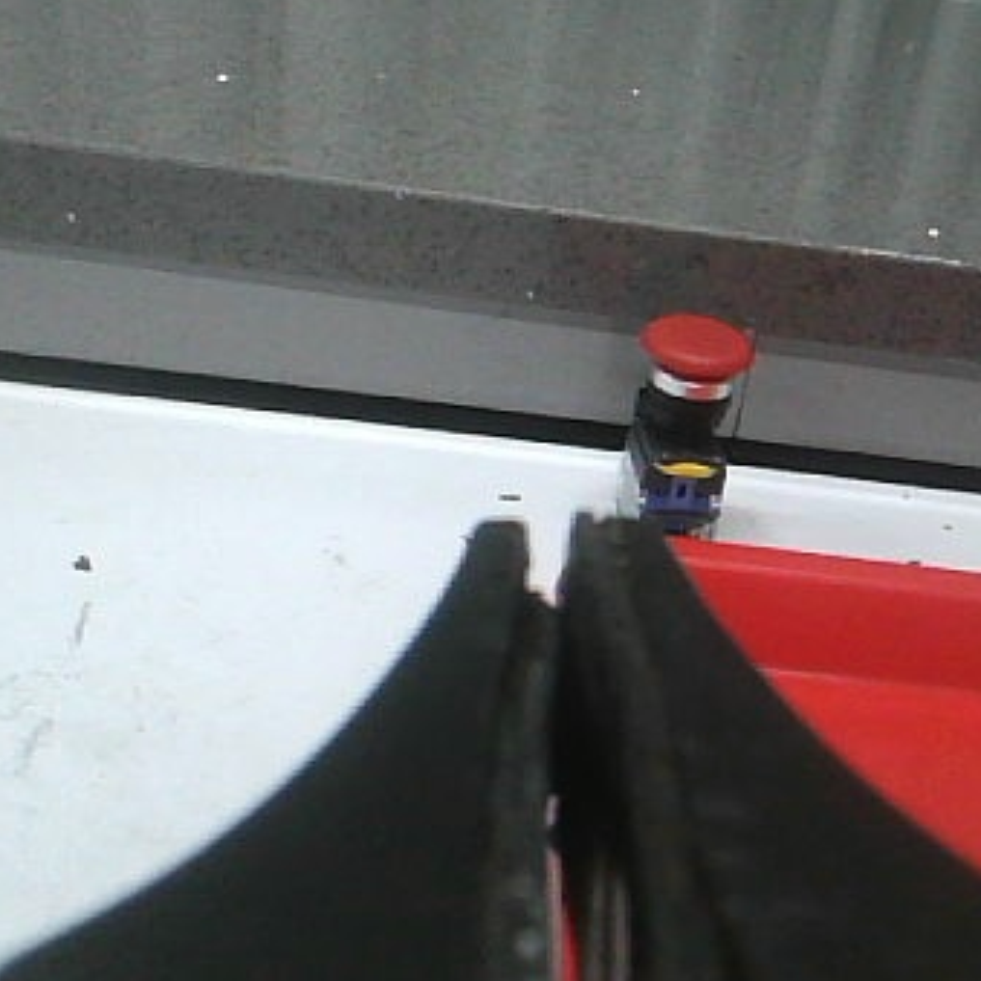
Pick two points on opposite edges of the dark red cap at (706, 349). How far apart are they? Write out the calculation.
Real size ~ 3.9 cm
Edge pixels: (640, 338), (754, 357)
Apparent size = sqrt((754 - 640)**2 + (357 - 338)**2) = 116 px
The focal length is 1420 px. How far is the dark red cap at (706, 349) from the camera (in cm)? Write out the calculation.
Depth = focal length * real size / apparent size = 1420 * 3.9 / 116 = 47.7 cm
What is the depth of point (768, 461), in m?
0.57
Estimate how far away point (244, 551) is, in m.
0.46
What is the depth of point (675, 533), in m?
0.49
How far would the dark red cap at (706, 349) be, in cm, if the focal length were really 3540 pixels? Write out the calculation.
Depth = focal length * real size / apparent size = 3540 * 3.9 / 116 = 119.0 cm
